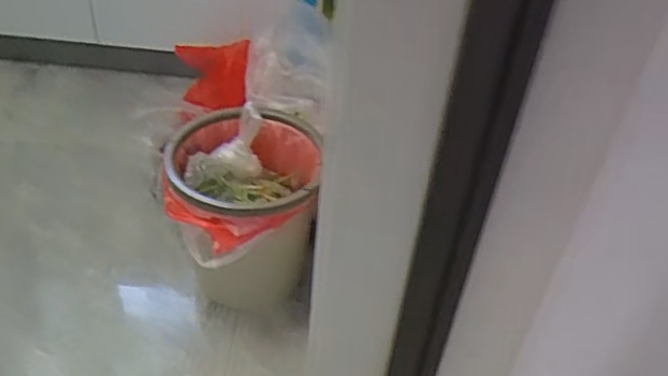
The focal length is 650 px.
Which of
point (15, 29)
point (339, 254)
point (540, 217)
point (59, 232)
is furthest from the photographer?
point (15, 29)

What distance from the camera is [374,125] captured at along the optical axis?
0.69 metres

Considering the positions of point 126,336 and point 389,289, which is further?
point 126,336

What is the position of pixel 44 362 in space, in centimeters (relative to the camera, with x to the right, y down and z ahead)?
(-48.3, 29.1, 107.6)

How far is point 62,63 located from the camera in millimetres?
1953

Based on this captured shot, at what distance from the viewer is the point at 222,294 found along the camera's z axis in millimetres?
1183

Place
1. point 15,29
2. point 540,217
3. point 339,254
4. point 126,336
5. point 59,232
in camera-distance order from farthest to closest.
point 15,29, point 59,232, point 126,336, point 339,254, point 540,217

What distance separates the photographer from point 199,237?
3.451 feet

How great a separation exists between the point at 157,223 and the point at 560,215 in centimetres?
91.0

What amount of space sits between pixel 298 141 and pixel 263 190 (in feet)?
0.36

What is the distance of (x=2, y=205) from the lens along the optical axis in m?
1.37

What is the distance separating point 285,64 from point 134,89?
0.66 meters

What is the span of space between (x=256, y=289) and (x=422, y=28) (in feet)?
2.32

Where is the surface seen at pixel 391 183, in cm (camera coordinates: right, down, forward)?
(6.6, -0.6, 73.7)

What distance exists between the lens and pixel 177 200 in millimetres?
1021

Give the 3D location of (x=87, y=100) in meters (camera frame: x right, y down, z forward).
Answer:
(-0.725, -0.258, 1.900)

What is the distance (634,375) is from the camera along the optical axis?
917 mm

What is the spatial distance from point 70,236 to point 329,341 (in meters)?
0.73

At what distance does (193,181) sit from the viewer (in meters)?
1.10

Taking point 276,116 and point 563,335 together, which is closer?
point 563,335

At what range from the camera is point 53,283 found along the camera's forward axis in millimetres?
1227

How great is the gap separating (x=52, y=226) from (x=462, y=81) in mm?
1040
